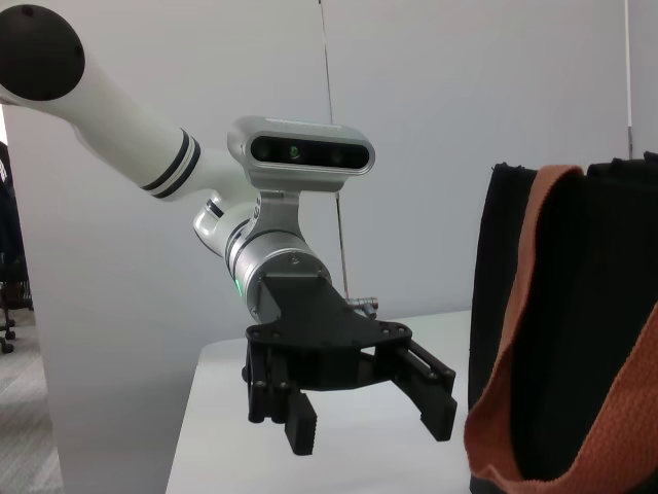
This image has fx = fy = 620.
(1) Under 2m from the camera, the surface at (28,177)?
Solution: Yes
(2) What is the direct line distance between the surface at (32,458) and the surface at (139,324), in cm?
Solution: 157.6
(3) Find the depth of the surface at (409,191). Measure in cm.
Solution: 81.8
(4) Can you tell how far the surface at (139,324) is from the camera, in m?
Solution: 0.801
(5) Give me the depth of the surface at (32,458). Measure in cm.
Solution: 206.0
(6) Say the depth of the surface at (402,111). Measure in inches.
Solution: 31.6
